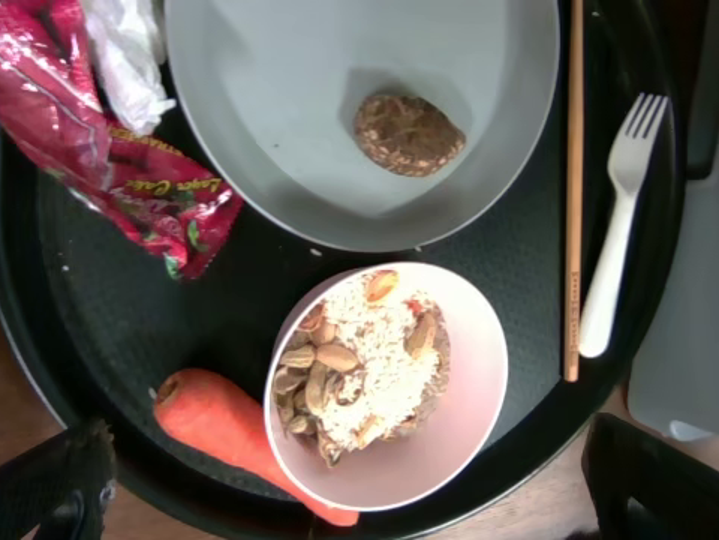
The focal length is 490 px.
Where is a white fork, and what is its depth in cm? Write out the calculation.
Position in the image: (629, 156)
Opposite edges: (583, 356), (647, 95)
Apparent span = sqrt((647 - 583)**2 + (356 - 95)**2) = 269 px
Real span ~ 16.1 cm
Depth = focal length * real span / apparent span = 490 * 16.1 / 269 = 29.3 cm
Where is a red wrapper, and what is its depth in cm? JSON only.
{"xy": [14, 42], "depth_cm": 15.5}
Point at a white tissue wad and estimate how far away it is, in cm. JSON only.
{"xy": [134, 104], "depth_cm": 16.6}
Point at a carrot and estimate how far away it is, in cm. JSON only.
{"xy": [207, 413], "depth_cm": 20.9}
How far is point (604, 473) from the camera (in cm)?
8.9
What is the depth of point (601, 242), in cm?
30.4
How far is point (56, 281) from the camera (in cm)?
21.0
